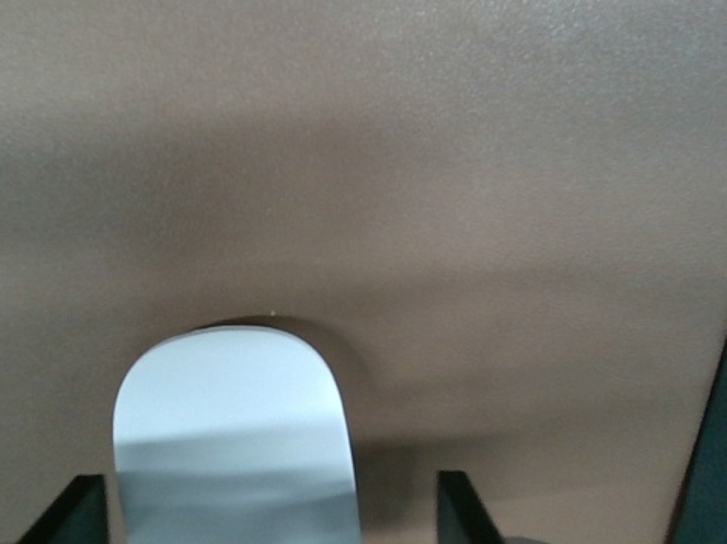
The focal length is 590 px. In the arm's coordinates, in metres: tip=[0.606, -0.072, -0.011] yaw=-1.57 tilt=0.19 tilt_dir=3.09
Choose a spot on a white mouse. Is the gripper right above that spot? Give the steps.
White mouse: pixel (240, 479)
Going straight down, the gripper lands at: (274, 486)
Error right in the picture ≈ -0.006 m
Error up in the picture ≈ 0.014 m
Picture right, in the arm's axes = (cos(yaw), sin(yaw)) = (cos(-1.57), sin(-1.57)) = (0.001, -1.000)
Picture up, in the arm's axes = (-sin(yaw), cos(yaw)) = (1.000, 0.001)
Move = error right * picture right + error up * picture up = -0.006 * (0.001, -1.000) + 0.014 * (1.000, 0.001) = (0.014, 0.006) m
New position = tip + move = (0.606, -0.072) + (0.014, 0.006) = (0.620, -0.066) m
Distance to move = sqrt(0.014^2 + 0.006^2) = 0.015 m
Lined up (within 0.02 m)? 0.015 < 0.02, so yes
